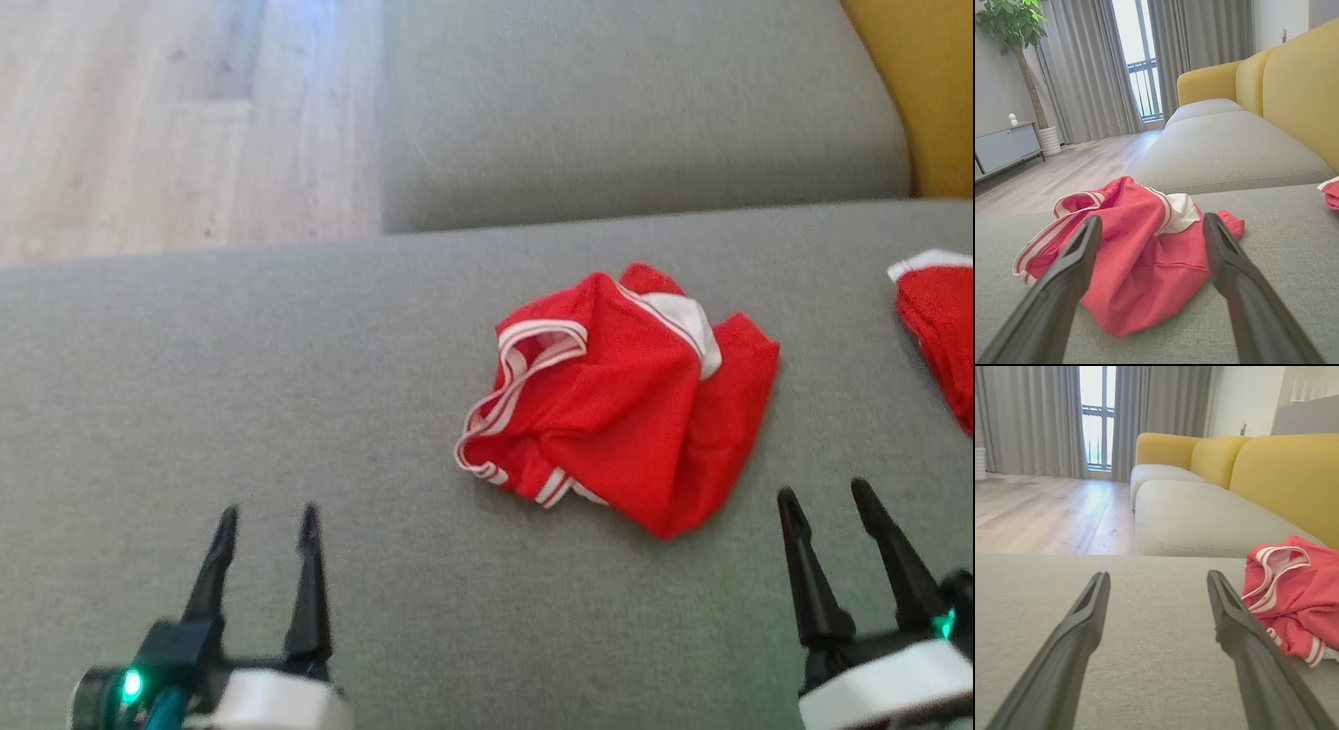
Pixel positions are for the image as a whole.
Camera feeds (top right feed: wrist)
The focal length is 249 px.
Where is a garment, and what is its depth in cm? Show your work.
Position in the image: (1138, 243)
Edge pixels: (1087, 308), (1159, 192)
Span in the image = sqrt((1159 - 1087)^2 + (308 - 192)^2) = 137 px
Physical span ≈ 13.3 cm
Distance = focal length * physical span / span in the image = 249 * 13.3 / 137 = 24.2 cm
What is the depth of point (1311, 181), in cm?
57.2
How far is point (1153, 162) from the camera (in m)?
0.789
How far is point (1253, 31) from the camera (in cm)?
301.0
